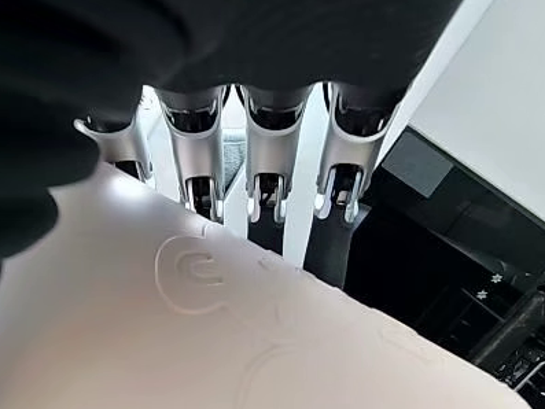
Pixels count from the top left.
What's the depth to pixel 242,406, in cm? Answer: Around 7.4 centimetres.
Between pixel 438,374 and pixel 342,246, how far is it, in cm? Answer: roughly 6.6 centimetres
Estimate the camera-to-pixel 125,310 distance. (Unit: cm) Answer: Depth: 7.8 centimetres.
